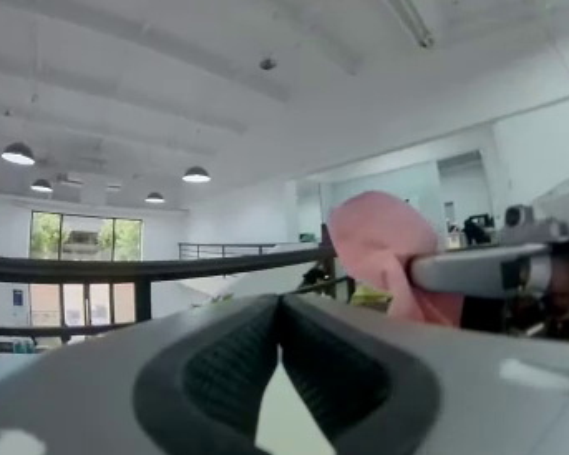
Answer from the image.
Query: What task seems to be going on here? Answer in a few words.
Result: Robotic handling of a pink cloth
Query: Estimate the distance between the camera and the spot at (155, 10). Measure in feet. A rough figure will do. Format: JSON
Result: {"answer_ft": 7}
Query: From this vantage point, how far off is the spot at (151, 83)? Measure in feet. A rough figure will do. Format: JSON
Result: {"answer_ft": 12}
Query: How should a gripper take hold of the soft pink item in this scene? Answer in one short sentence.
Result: Pinch a fold of the fabric gently and lift it slowly so it doesn't slip or snag.
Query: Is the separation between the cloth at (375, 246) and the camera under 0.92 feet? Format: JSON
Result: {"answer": true}
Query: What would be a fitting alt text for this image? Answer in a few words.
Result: Gripper's view of a bright, high-ceilinged room
